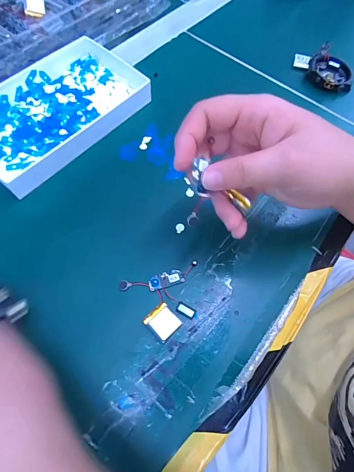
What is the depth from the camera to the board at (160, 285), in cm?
23.5
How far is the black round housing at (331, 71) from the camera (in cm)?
35.9
